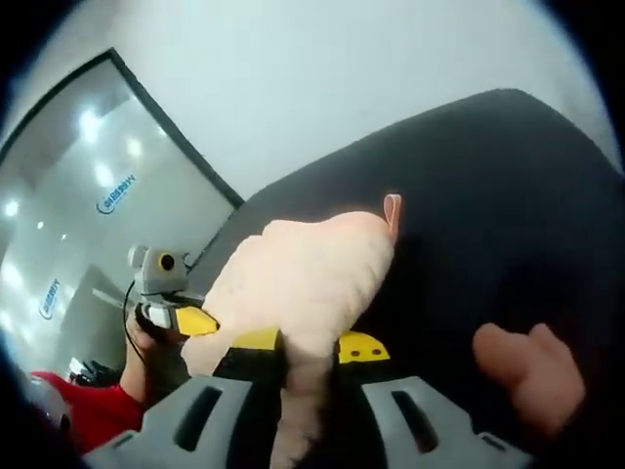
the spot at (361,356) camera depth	3.1 inches
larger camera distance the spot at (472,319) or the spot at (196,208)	The spot at (196,208)
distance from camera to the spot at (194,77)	22.2 inches
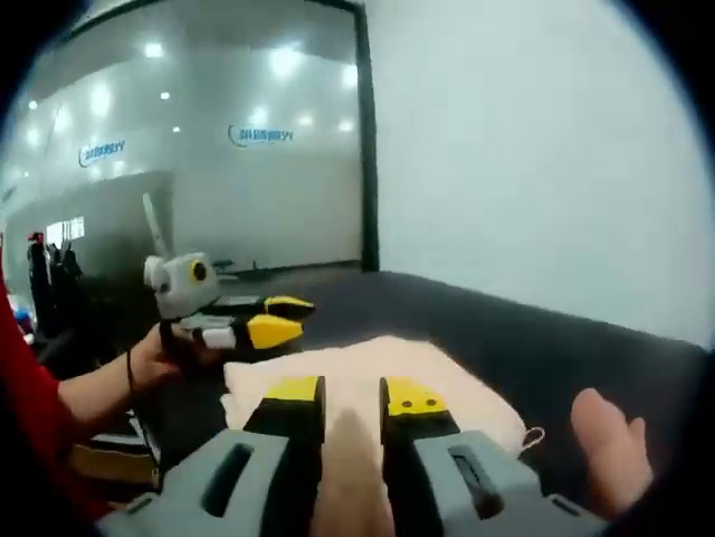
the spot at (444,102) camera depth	22.9 inches
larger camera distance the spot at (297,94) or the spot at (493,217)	The spot at (297,94)
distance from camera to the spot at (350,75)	32.3 inches
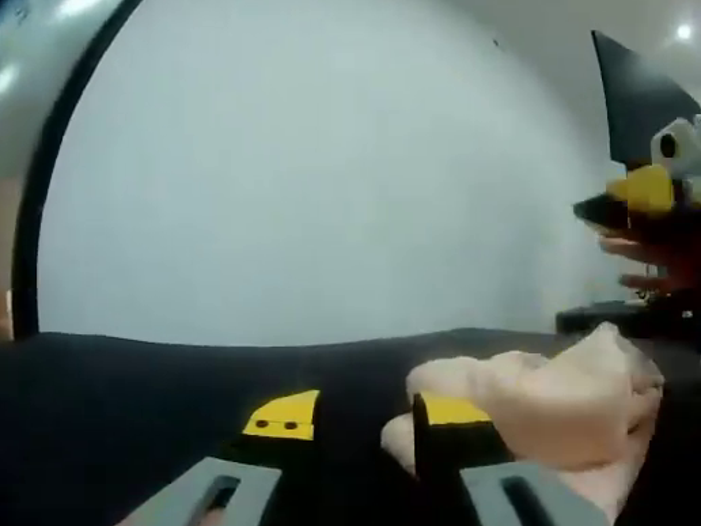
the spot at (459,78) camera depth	36.6 inches
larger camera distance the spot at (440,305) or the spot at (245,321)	The spot at (440,305)
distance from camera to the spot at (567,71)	47.6 inches
